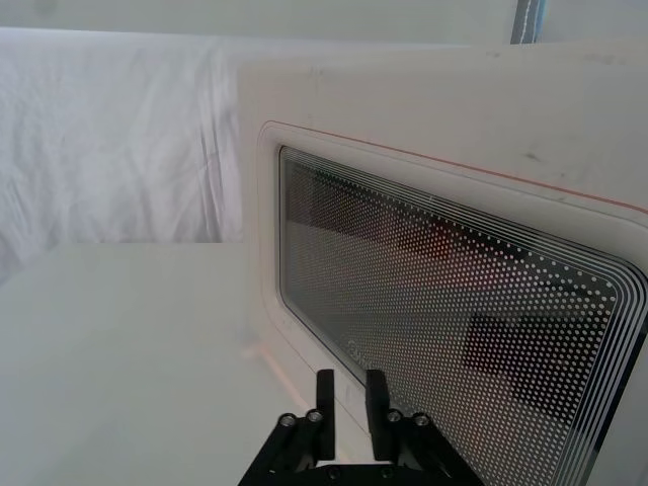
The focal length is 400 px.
### Please tell me the depth of pixel (182, 400) as seen from the camera.
It's about 327 millimetres away.

### What's the camera's distance to pixel (280, 42)?
600 millimetres from the camera.

### Estimate how far from the lens pixel (76, 303) is.
451 millimetres from the camera.

### Pixel (378, 22) — depth?
Approximately 834 millimetres.

### Is pixel (28, 177) in excess of 1500 millimetres from the lens? Write 1 for yes and 0 for no.
0

### What is the depth value of pixel (203, 467)?
About 273 millimetres.

### Camera-to-pixel (277, 117) range?
About 265 millimetres from the camera.

